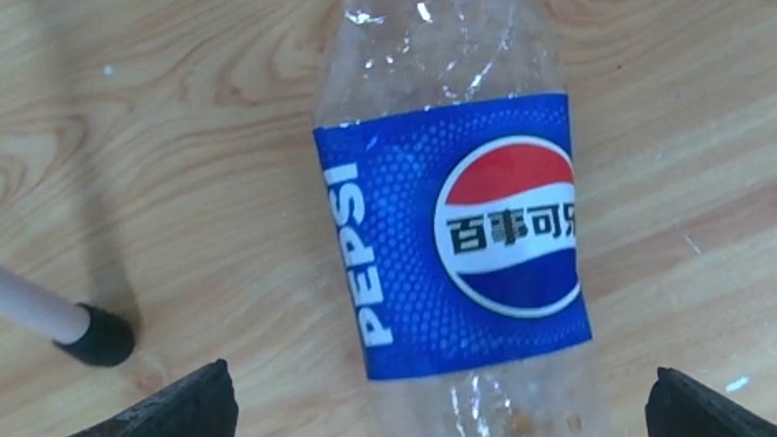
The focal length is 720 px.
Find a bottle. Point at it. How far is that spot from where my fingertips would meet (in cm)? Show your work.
Where the fingertips would meet: at (440, 382), depth ≈ 14.9 cm
Bottle: at (441, 134), depth ≈ 20.4 cm
Ahead = object depth − fingertip depth = 20.4 − 14.9 = 5.5 cm
Right of the fingertips ≈ 0.0 cm
Down from the fingertips ≈ -6.4 cm
Distance = √(ahead² + right² + down²) = √(5.5² + 0.0² + (-6.4)²) = 8.4 cm
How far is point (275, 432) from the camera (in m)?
0.266
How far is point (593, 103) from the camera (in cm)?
23.3
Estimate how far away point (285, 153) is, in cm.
24.5
